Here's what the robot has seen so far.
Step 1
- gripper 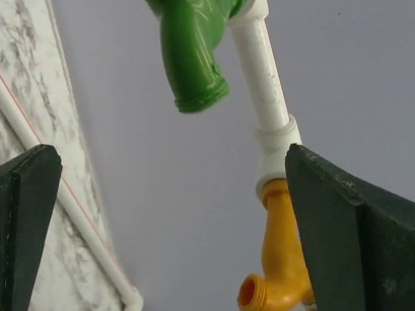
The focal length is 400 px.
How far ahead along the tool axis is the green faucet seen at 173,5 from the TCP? 0.038 meters
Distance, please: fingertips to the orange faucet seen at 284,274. 0.124 meters
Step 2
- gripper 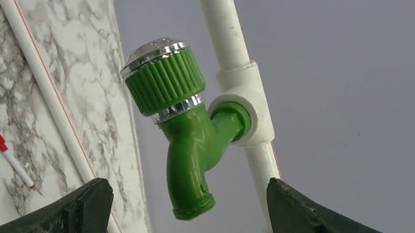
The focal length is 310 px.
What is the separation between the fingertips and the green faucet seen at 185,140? 0.021 meters
